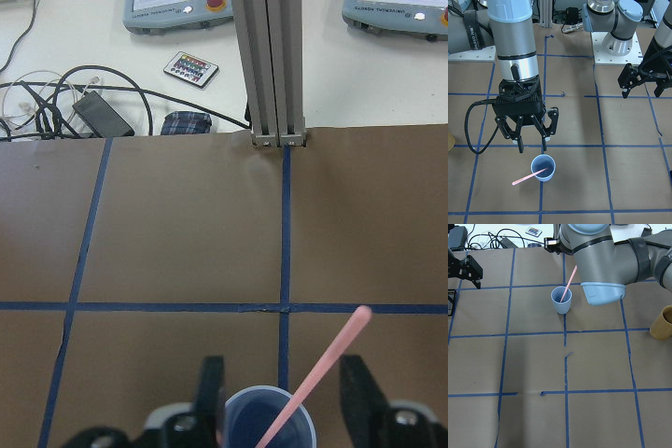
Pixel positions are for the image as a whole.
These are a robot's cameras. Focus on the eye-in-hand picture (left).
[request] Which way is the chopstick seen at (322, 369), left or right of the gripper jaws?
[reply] right
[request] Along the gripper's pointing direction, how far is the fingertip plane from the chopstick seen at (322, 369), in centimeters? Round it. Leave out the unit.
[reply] 6
